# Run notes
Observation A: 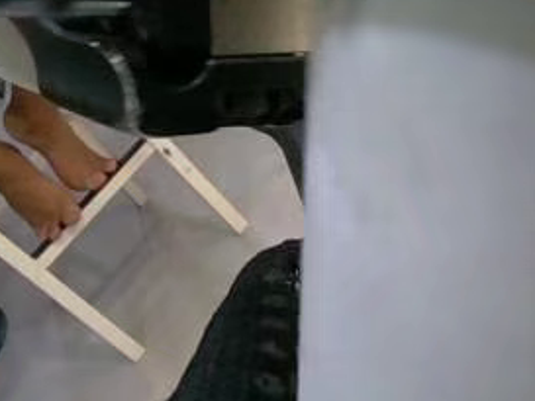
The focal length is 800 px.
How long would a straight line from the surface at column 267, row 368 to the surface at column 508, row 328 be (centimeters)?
approx 2.2 centimetres

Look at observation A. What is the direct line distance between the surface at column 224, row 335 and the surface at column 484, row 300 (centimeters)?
Approximately 2.7 centimetres.

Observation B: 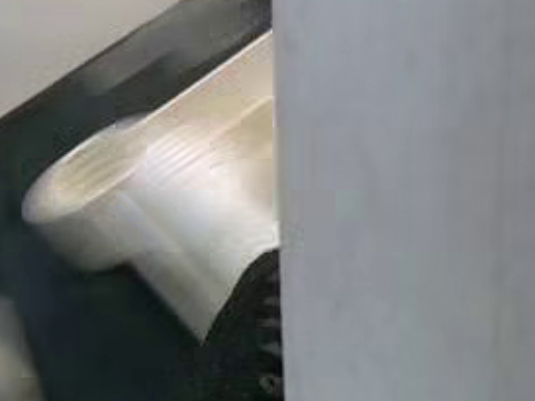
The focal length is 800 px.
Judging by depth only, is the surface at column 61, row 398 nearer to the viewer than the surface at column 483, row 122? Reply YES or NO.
NO

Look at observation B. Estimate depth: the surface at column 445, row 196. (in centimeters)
The camera is 5.3 centimetres from the surface at column 445, row 196.

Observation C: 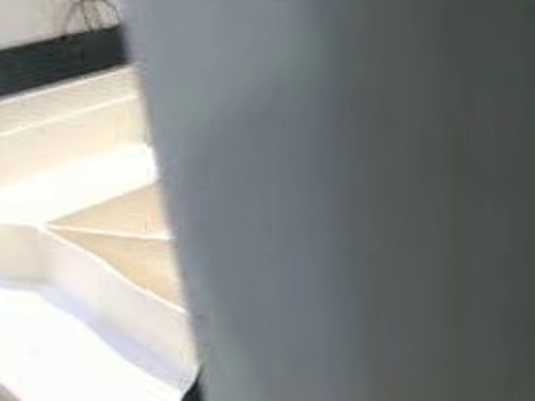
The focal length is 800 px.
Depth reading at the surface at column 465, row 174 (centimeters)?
Maybe 4.8 centimetres.

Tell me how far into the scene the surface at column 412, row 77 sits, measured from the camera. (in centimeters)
Maybe 4.7 centimetres.

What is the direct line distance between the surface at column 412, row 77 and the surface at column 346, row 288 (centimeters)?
1.6 centimetres

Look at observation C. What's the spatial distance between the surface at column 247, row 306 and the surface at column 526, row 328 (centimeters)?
Around 2.2 centimetres, point to point.

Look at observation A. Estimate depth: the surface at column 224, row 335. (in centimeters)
7.4 centimetres from the camera.

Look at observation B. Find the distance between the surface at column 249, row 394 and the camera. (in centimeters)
6.7 centimetres.

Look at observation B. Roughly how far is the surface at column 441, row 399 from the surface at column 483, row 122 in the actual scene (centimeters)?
Best guess: 1.9 centimetres.

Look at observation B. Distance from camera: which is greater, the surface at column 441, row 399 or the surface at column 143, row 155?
The surface at column 143, row 155 lies farther out.

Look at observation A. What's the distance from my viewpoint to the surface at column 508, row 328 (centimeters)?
Depth: 5.5 centimetres.

